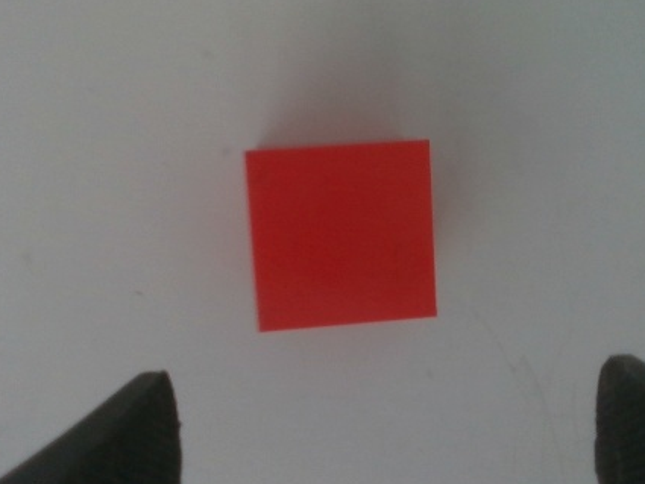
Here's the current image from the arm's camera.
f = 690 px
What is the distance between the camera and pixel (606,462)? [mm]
It's 111mm away.
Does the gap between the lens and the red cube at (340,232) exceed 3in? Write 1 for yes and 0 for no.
1
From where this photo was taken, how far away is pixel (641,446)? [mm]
Around 97mm.
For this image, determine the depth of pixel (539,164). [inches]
Around 9.2in.
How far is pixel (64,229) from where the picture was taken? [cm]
22.9cm, roughly.
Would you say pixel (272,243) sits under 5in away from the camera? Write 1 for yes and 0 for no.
0
